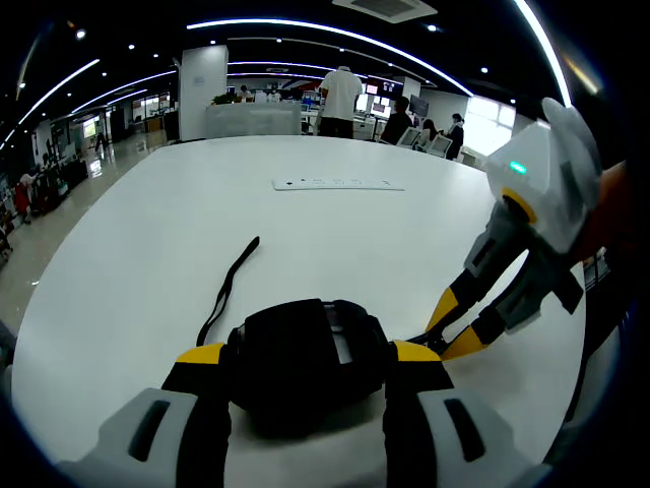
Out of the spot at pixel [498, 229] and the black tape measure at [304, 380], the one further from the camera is the spot at pixel [498, 229].
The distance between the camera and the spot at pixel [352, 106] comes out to 236.7 centimetres.
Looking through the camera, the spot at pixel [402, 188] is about 47.0 centimetres away.
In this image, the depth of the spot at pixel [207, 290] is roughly 18.3 centimetres.
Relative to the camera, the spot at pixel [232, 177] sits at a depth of 40.6 centimetres.
